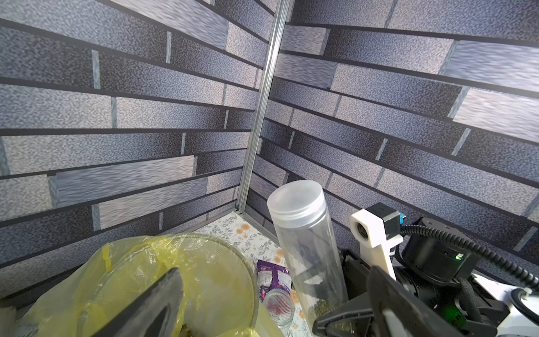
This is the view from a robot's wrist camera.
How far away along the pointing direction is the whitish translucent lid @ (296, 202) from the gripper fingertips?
Something like 0.069 meters.
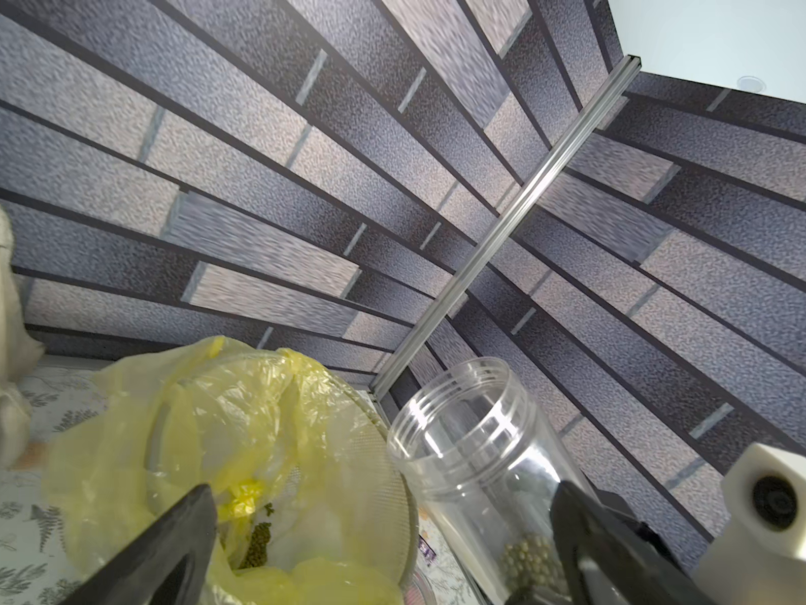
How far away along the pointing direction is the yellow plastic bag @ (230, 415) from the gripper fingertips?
Something like 0.159 meters.
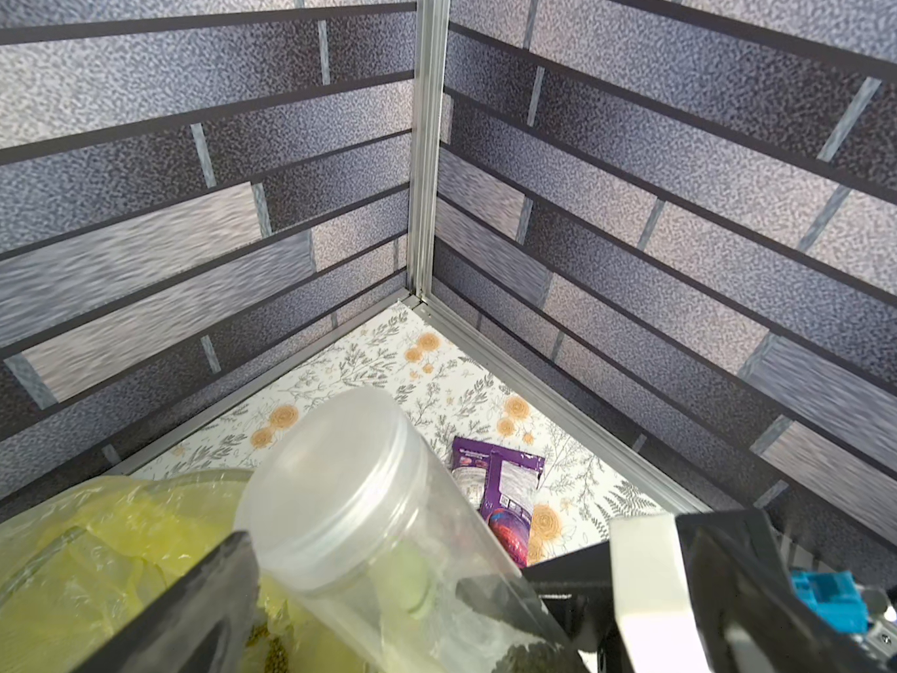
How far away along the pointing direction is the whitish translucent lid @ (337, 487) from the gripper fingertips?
Something like 0.020 meters.
